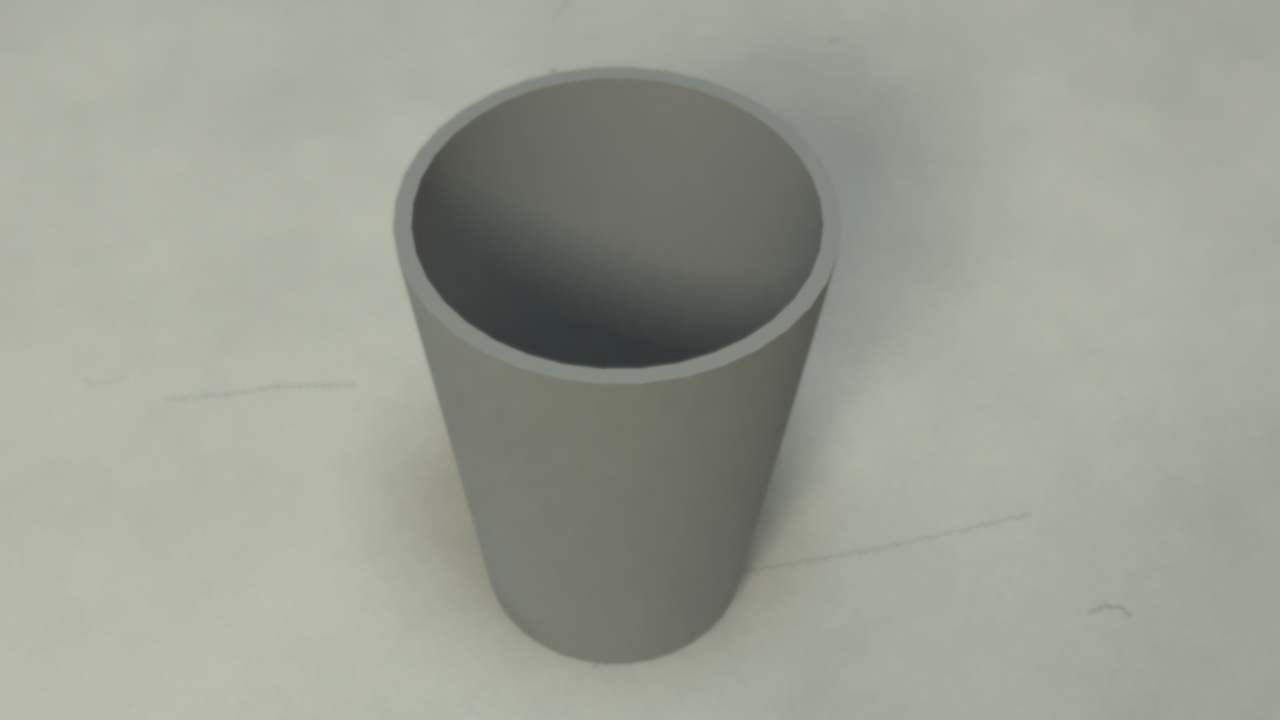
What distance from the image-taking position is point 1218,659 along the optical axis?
1.246 feet

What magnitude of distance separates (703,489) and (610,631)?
4.9cm

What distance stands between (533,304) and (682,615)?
65 millimetres

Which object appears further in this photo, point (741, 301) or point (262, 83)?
point (262, 83)

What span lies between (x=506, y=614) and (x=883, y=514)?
8.0 cm

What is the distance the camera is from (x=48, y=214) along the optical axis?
455 millimetres

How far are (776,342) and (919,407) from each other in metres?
0.12

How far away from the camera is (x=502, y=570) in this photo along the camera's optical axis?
1.200 feet

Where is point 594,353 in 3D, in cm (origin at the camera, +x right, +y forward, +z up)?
(-0.9, 38.6, 0.1)

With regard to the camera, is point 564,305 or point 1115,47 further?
point 1115,47

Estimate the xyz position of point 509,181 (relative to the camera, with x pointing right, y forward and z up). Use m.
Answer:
(-0.023, 0.350, 0.032)

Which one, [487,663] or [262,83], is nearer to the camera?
[487,663]

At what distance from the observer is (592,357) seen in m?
0.39

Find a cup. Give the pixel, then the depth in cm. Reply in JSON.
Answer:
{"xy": [616, 277], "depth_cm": 37.4}

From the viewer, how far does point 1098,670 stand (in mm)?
378

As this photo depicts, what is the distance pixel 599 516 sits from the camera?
33.1 centimetres

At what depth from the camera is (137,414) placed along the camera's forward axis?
41.6cm

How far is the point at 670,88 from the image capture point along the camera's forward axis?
343 mm
